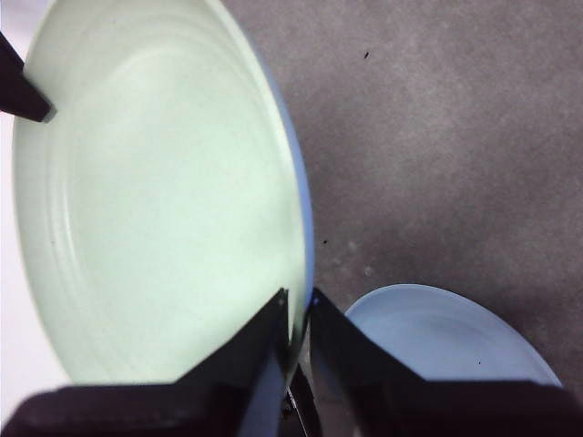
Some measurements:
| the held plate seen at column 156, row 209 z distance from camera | 18.2 centimeters |
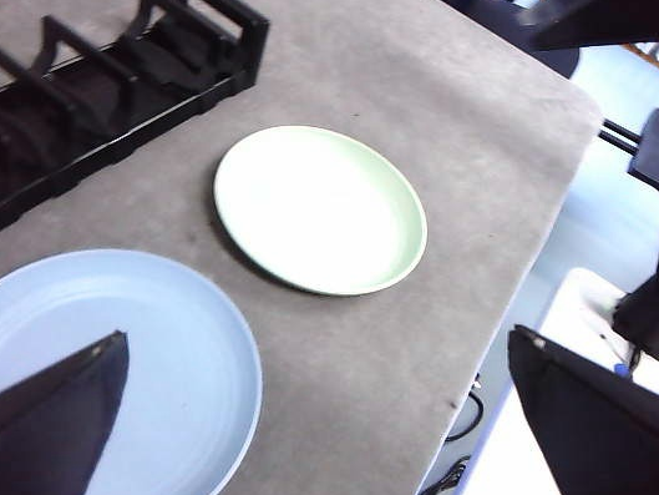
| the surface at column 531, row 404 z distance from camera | 12.3 centimeters |
